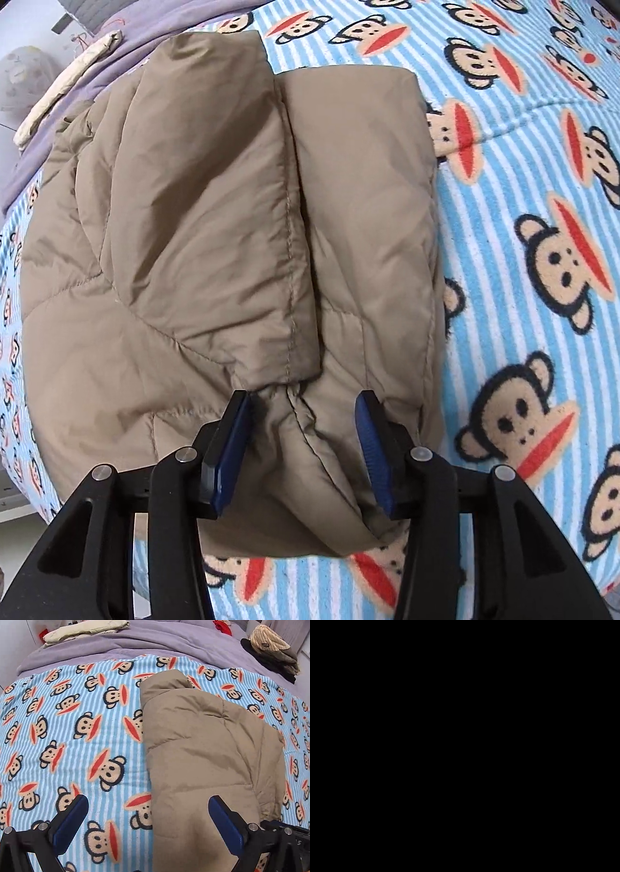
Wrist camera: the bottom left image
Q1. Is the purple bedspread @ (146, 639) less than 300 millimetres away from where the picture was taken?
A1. No.

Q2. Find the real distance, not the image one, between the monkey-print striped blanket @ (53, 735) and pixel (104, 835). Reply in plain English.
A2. The monkey-print striped blanket @ (53, 735) and pixel (104, 835) are 266 millimetres apart.

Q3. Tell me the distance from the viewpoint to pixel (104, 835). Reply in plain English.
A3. The estimated depth of pixel (104, 835) from the camera is 207 millimetres.

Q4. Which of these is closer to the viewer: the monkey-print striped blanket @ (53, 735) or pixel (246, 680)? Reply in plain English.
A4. In this photo, of the monkey-print striped blanket @ (53, 735) and pixel (246, 680), the one closer to the camera is the monkey-print striped blanket @ (53, 735).

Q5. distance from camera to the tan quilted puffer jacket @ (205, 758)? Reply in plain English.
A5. Relative to the camera, the tan quilted puffer jacket @ (205, 758) sits at a depth of 178 millimetres.

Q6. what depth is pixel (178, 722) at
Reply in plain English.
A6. The camera sees pixel (178, 722) at a depth of 204 millimetres.

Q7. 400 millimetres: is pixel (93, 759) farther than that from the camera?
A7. No.

